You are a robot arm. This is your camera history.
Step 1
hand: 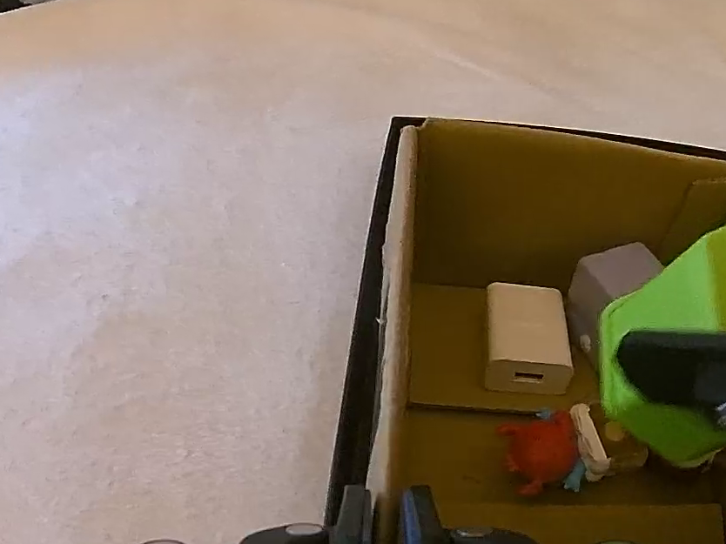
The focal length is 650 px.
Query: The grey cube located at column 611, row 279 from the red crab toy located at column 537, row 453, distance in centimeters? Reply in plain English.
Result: Best guess: 8.4 centimetres.
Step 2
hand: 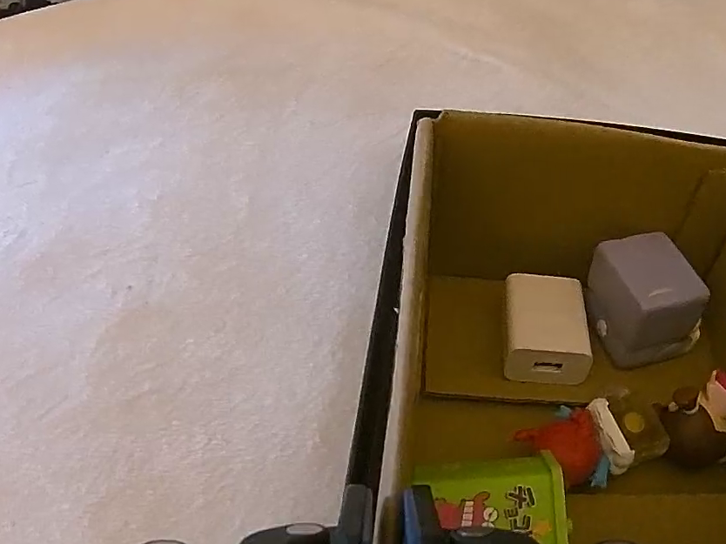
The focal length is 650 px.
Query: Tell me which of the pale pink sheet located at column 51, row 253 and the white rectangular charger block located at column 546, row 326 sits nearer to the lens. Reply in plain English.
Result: It's the white rectangular charger block.
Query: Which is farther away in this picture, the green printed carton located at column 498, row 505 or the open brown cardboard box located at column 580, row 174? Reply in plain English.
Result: The farther one is the open brown cardboard box.
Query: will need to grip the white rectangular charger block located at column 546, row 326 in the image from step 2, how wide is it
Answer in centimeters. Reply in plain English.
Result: Approximately 3.8 centimetres.
